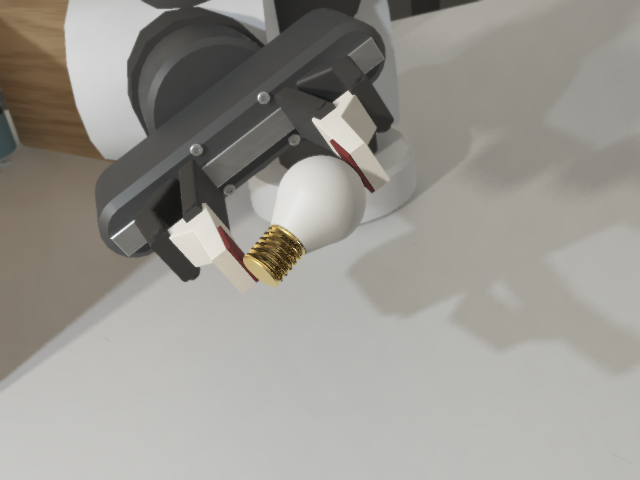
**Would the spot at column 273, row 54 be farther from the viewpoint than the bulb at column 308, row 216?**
Yep

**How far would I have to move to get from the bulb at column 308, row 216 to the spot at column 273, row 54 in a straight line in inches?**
4.9

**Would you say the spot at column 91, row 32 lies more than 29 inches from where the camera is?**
Nope

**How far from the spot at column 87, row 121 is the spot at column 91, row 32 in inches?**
1.9

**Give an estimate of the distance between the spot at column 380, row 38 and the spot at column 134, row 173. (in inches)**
4.6

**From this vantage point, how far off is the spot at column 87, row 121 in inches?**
16.3

